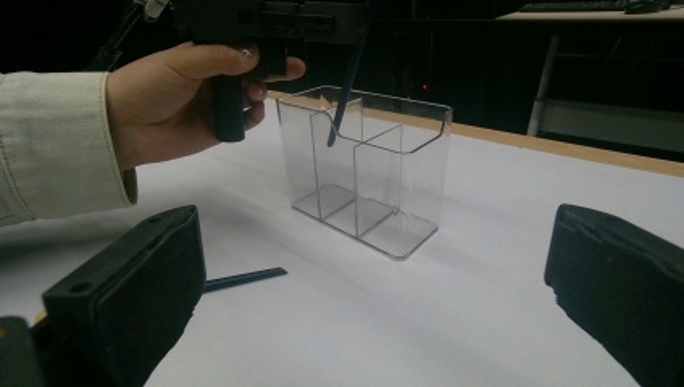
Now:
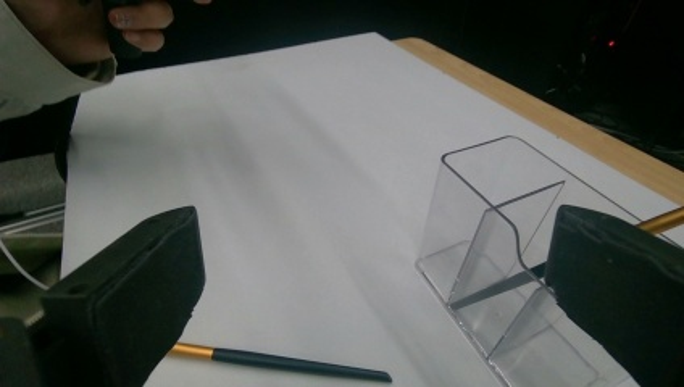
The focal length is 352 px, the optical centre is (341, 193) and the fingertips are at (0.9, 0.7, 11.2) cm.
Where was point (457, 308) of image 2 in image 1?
[326, 216]
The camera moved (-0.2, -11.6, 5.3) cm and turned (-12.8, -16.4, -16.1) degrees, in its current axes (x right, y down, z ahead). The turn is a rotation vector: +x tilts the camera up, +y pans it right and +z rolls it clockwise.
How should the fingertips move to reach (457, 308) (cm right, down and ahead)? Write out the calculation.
Same point in image 1: (326, 216)
Lens distortion: small
Corrected for the turn = (326, 216) rotated by (12.8, 16.4, 16.1) degrees = (433, 146)
Shift in y = 146 - 308 = -162 px
Pixels from centre = 146 - 193 = -47 px
Depth = (focal length · move down - pixels from centre · move ahead) / shift = (352 · (-11.6) - (-47) · 5.3) / (-162) = (-4083.2 - (-249.1)) / (-162) = -3834.1 / (-162) = 23.7 cm
Right of the camera = (x - centre x) · depth / focal length = (457 - 341) · 23.7 / 352 = 7.8 cm
Down from the camera = (y - centre y) · depth / focal length = (308 - 193) · 23.7 / 352 = 7.7 cm
From the fingertips = (right, down, depth) - fingertips = (7.8, 7.7, 23.7) - (0.9, 0.7, 11.2) = (6.9, 7.0, 12.5) cm
Between the fingers? no
